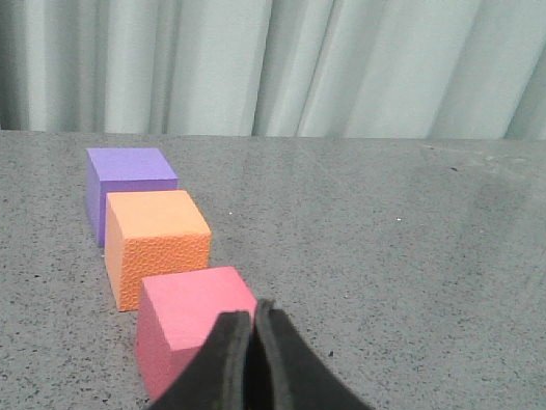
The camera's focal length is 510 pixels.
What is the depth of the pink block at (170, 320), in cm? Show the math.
True size ~ 7.5 cm
Edge pixels: (136, 350), (233, 268)
Apparent size = sqrt((233 - 136)**2 + (350 - 268)**2) = 127 px
Distance from the camera = focal length * true size / apparent size = 510 * 7.5 / 127 = 30.1 cm
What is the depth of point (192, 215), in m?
0.36
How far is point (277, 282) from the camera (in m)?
0.41
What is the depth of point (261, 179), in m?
0.57
